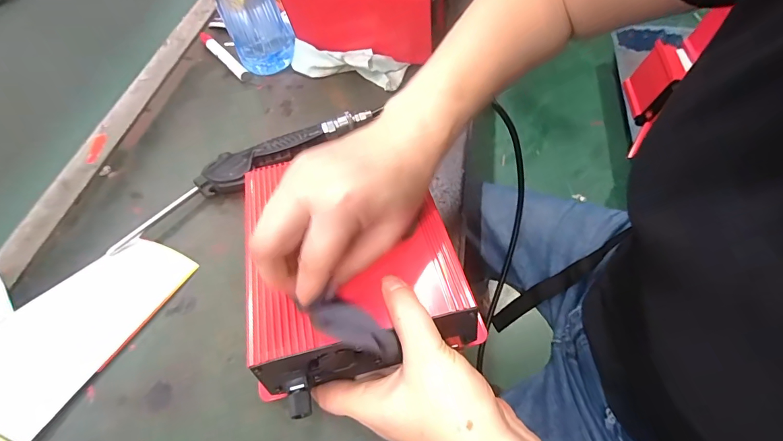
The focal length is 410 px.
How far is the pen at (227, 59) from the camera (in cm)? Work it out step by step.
Edges: (200, 33), (248, 79)
Physical span across the view: about 9.0 cm
Span in the image = sqrt((248 - 200)^2 + (79 - 33)^2) = 66 px
Depth = focal length * physical span / span in the image = 410 * 9.0 / 66 = 55.9 cm
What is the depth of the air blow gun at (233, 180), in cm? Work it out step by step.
Edges: (107, 251), (382, 108)
Physical span across the view: about 32.2 cm
Span in the image = sqrt((382 - 107)^2 + (251 - 108)^2) = 310 px
Depth = focal length * physical span / span in the image = 410 * 32.2 / 310 = 42.6 cm
